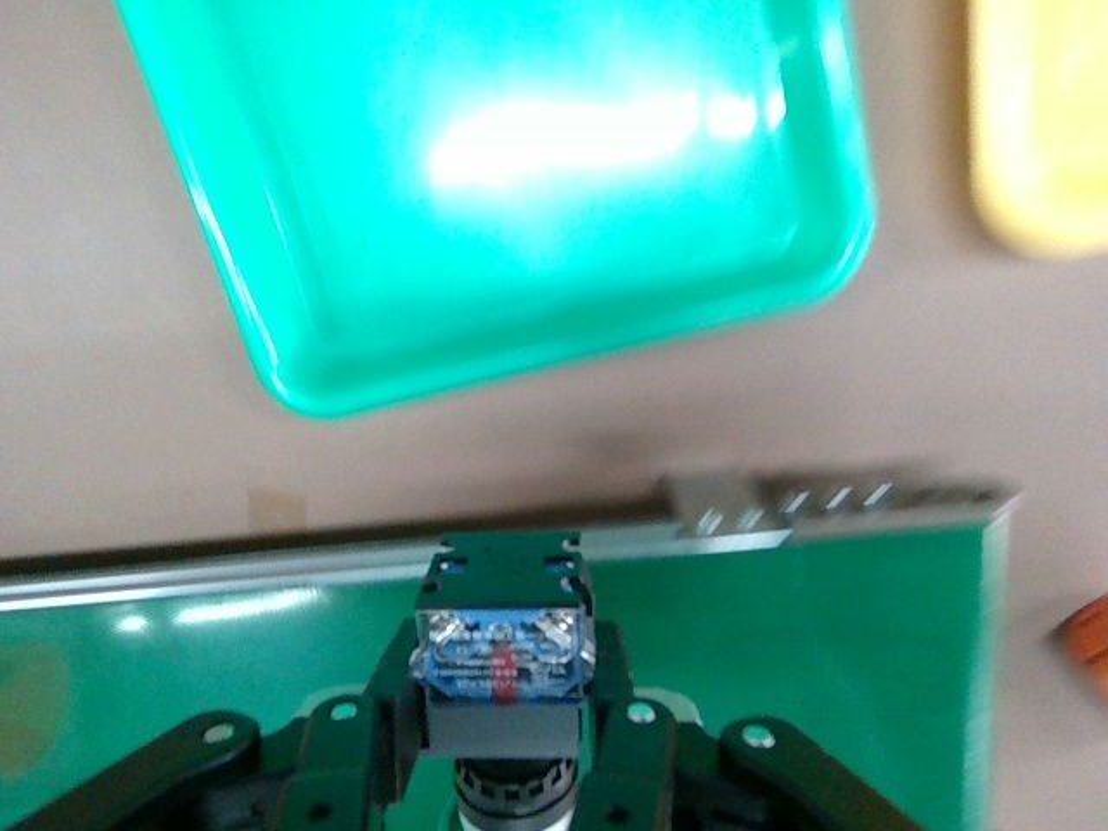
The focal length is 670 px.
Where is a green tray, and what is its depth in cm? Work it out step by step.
Position in the image: (447, 191)
Opposite edges: (196, 208), (873, 208)
Span in pixels = 873 - 196 = 677 px
Real span ≈ 26.0 cm
Depth = focal length * real span / span in pixels = 670 * 26.0 / 677 = 25.7 cm
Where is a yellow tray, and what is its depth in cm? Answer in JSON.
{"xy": [1036, 51], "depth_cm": 24.8}
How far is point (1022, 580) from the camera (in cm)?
31.1
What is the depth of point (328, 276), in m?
0.29
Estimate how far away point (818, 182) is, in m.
0.26
